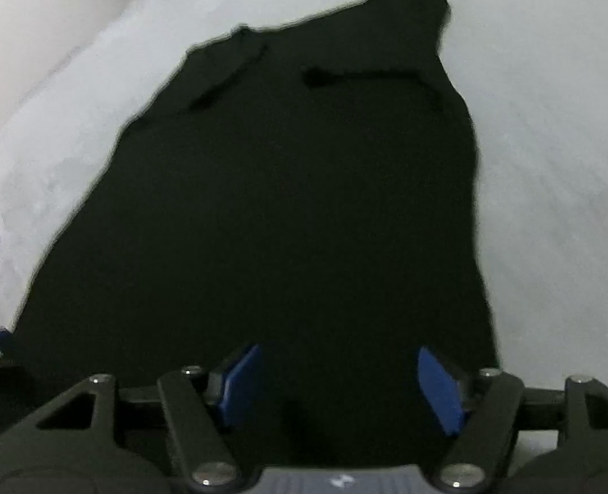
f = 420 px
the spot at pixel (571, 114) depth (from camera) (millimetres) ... 216
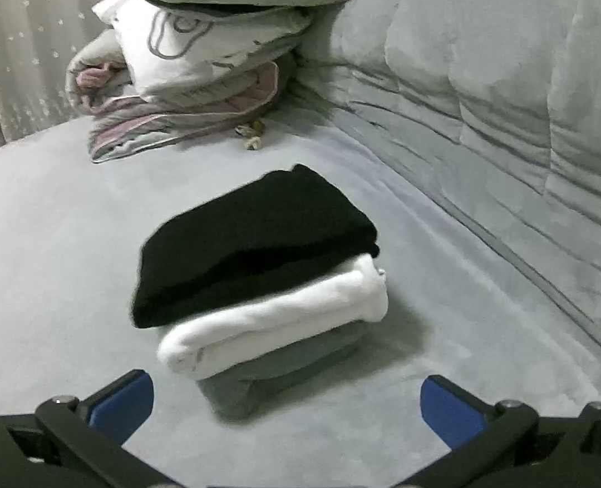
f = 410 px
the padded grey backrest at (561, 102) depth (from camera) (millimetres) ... 312
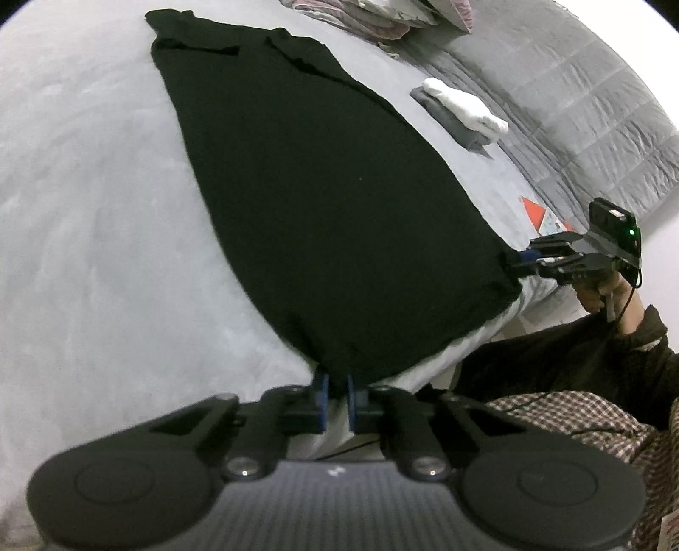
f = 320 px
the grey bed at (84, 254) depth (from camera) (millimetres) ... 114
